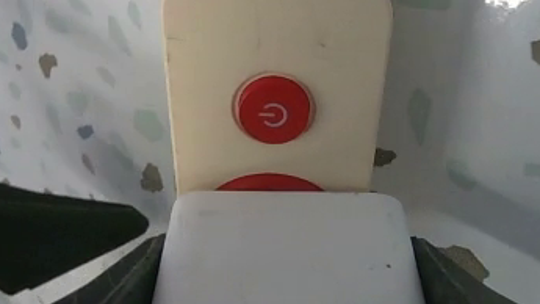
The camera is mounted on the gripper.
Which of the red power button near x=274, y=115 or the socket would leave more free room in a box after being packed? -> the red power button
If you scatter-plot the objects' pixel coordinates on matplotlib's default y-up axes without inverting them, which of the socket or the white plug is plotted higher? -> the white plug
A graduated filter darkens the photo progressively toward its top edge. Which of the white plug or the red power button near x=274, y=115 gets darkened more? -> the red power button
